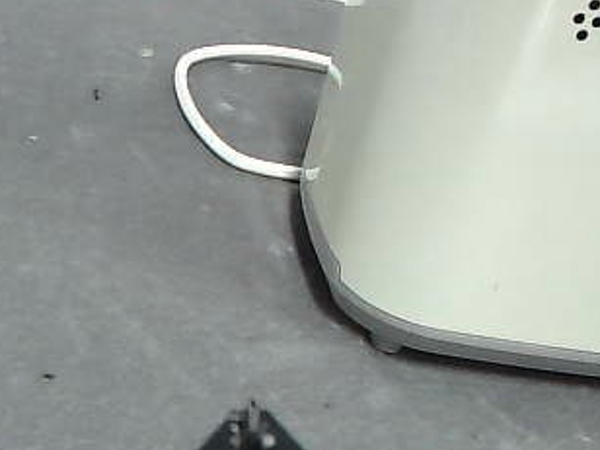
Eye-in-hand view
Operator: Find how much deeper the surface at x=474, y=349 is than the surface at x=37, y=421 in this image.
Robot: 60 millimetres.
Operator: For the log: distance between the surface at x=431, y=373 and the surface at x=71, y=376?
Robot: 142 millimetres.
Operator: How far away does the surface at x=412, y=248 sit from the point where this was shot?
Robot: 329 millimetres.
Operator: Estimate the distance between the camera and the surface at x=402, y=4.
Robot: 314 millimetres.
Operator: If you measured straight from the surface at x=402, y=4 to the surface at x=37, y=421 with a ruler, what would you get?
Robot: 189 millimetres.
